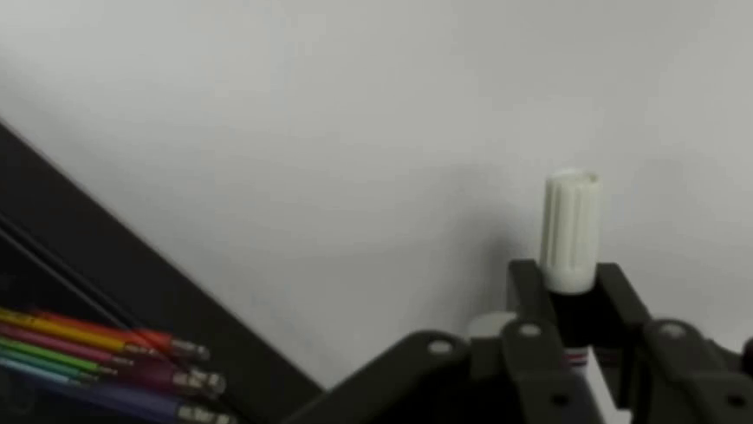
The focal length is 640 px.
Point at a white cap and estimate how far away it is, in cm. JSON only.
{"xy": [572, 210], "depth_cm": 15.7}
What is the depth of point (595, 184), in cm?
15.6
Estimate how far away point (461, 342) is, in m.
0.12
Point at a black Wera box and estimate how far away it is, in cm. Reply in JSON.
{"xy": [90, 386], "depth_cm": 19.5}
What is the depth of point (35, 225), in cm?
18.2
